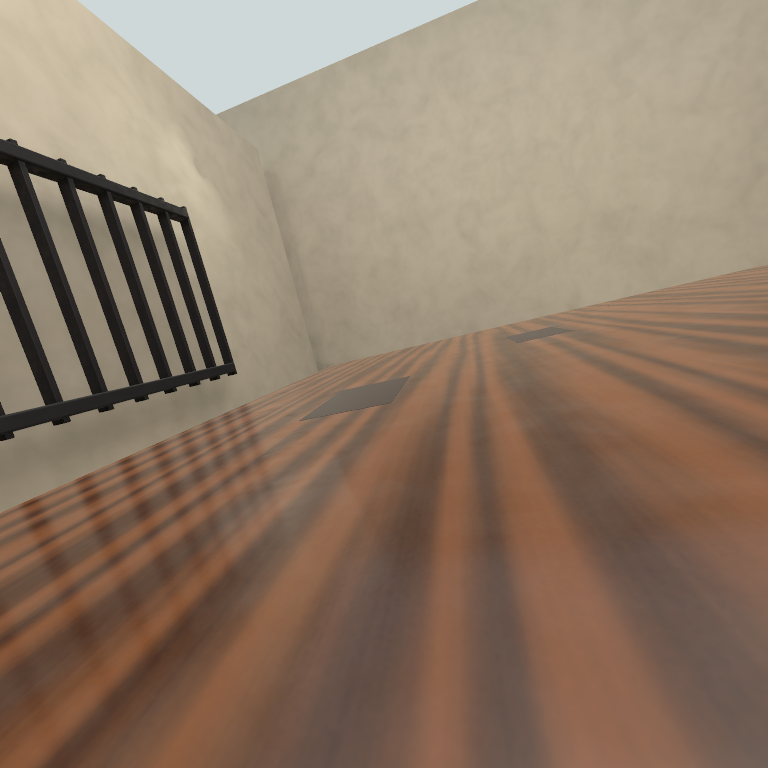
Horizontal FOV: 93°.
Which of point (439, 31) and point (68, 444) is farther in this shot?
point (439, 31)

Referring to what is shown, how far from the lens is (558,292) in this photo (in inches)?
147.80

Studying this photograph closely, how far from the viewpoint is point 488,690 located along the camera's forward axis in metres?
0.08

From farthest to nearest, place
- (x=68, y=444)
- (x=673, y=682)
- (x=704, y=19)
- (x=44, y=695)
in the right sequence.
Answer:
(x=704, y=19) > (x=68, y=444) > (x=44, y=695) > (x=673, y=682)

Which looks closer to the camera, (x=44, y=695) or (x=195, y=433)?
(x=44, y=695)

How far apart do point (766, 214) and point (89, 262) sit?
5.21 metres

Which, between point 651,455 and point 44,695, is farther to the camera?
point 651,455

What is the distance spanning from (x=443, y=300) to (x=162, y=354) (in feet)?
9.50

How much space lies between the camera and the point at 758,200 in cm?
329.8

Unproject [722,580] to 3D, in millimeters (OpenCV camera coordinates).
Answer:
(89, 51, 94)

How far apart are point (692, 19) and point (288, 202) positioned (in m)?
4.04

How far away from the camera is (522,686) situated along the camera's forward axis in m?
0.08

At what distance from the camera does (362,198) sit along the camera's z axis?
3937mm

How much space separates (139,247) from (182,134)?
1.22 metres

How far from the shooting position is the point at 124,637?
0.13 metres

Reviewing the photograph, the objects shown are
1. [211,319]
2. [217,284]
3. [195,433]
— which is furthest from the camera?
[217,284]

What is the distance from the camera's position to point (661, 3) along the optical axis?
315.9cm

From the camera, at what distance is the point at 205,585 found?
0.489 ft

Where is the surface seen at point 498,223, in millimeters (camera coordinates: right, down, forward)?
(1185, -1661, 3735)

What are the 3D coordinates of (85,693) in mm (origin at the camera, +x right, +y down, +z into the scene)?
(-90, 93, 109)

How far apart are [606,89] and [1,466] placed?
16.466 feet

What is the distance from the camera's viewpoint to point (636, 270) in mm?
3585

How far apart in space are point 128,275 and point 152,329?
281 millimetres
